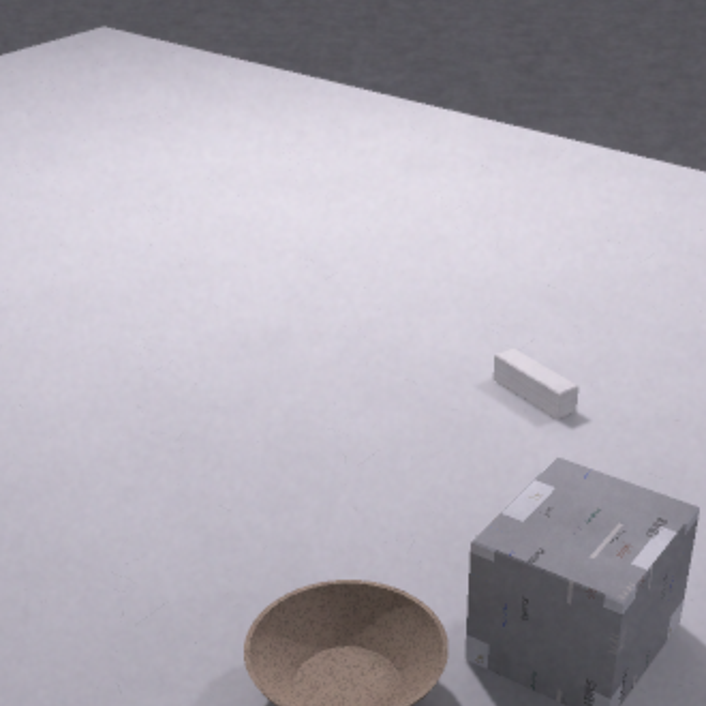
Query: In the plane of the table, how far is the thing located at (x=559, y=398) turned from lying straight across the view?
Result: approximately 55°
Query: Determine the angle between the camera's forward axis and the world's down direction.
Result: approximately 61°
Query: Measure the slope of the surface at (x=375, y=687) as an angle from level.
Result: approximately 0°
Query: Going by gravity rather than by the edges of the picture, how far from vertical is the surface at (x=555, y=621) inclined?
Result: approximately 0°
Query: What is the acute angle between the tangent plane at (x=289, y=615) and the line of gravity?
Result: approximately 35°
